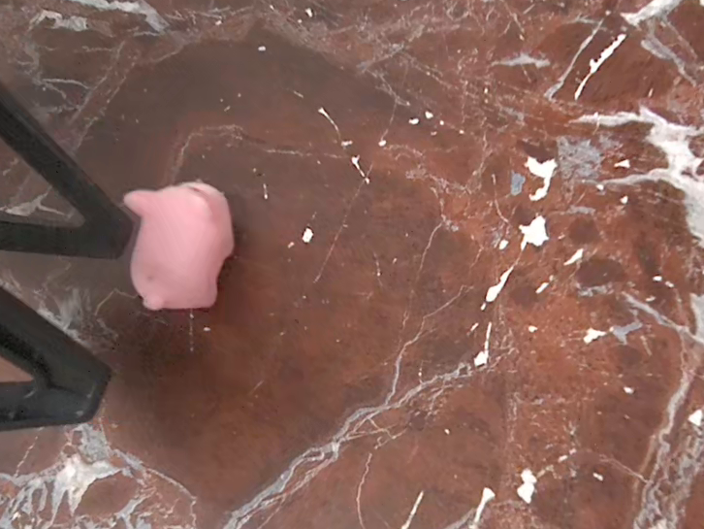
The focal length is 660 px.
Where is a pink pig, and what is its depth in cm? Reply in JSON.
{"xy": [185, 235], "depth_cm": 22.7}
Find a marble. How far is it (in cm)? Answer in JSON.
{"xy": [573, 441], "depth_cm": 19.6}
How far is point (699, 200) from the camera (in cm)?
21.6
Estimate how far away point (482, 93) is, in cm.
25.3
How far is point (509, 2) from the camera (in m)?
0.267
